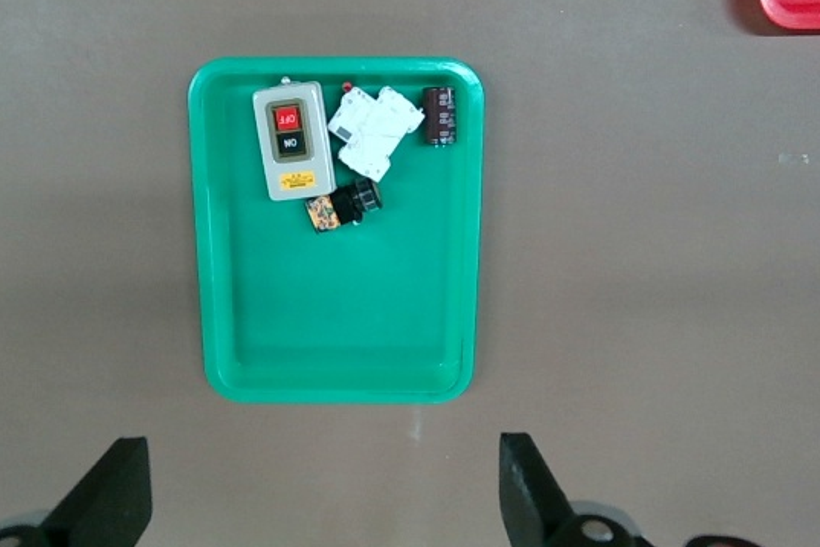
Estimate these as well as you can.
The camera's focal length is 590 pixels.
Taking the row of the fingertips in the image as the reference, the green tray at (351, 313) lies above it.
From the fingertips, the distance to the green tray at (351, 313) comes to 434 mm.
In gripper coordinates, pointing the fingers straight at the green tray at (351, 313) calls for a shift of 4 mm to the left and 68 mm down.
